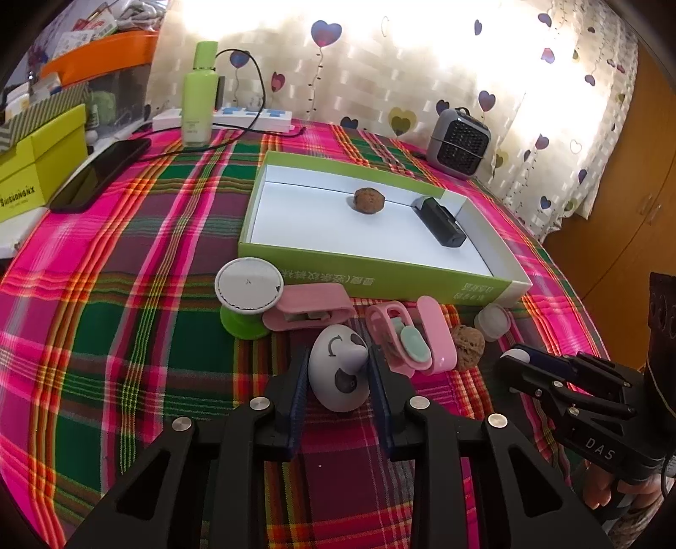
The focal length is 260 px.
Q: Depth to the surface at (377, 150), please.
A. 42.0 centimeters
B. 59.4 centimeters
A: A
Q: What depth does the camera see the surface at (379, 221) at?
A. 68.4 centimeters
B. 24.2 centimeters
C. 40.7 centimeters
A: B
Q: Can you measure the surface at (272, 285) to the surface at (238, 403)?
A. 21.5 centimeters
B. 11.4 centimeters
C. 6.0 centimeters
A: C
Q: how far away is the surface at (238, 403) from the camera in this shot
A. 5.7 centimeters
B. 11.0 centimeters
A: B
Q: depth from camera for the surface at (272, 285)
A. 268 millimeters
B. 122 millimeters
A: B
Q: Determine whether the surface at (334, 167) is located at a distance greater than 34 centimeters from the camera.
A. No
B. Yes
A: A
